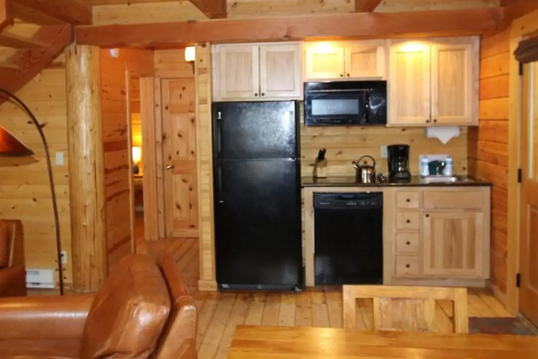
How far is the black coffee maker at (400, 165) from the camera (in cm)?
432.8
